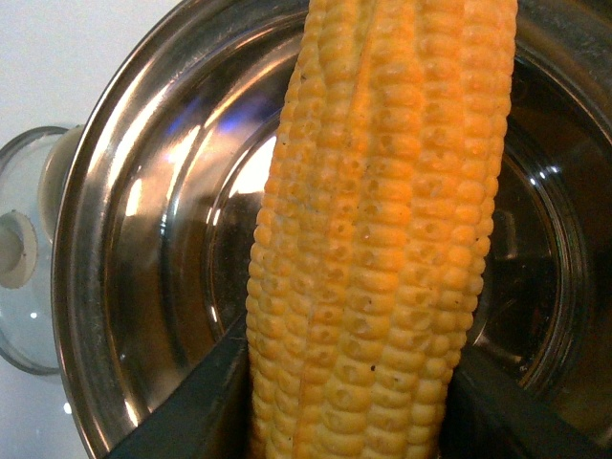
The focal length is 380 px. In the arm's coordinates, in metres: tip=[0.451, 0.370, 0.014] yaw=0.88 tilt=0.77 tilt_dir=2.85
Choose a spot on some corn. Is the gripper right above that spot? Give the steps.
Corn: at (382, 239)
Spot straight below the gripper: (336, 319)
Error right in the image ≈ 0.018 m
Error up in the image ≈ 0.015 m
Image right, in the arm's axes = (cos(yaw), sin(yaw)) = (cos(0.88), sin(0.88)) = (0.637, 0.771)
Image up, in the arm's axes = (-sin(yaw), cos(yaw)) = (-0.771, 0.637)
Move = error right * image right + error up * image up = 0.018 * (0.637, 0.771) + 0.015 * (-0.771, 0.637) = (0.000, 0.023) m
Target = tip + move = (0.451, 0.370) + (0.000, 0.023) = (0.451, 0.393) m
Distance to move = sqrt(0.000^2 + 0.023^2) = 0.023 m
Lined up (within 0.02 m)? 0.023 >= 0.02, so no
